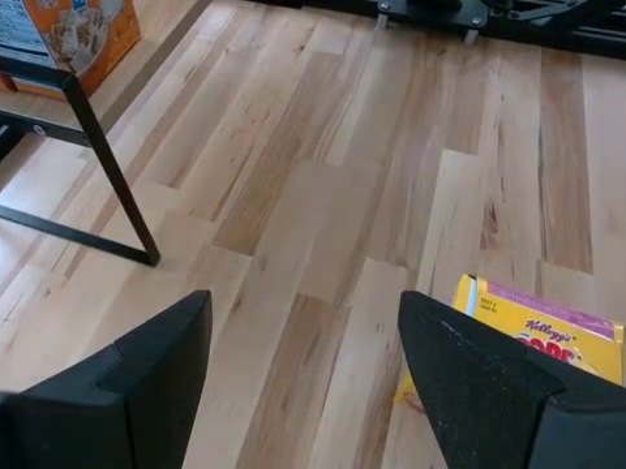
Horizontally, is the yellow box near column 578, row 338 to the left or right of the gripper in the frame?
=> right
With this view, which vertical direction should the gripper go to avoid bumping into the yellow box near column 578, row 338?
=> up
